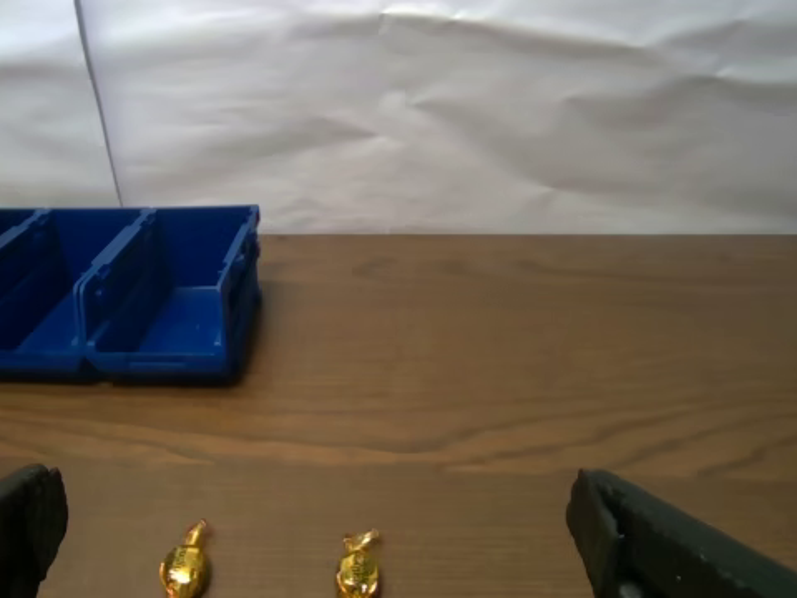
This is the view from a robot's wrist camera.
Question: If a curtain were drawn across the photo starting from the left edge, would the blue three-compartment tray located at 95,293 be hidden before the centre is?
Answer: yes

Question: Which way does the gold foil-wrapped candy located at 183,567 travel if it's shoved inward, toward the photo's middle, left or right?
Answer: right

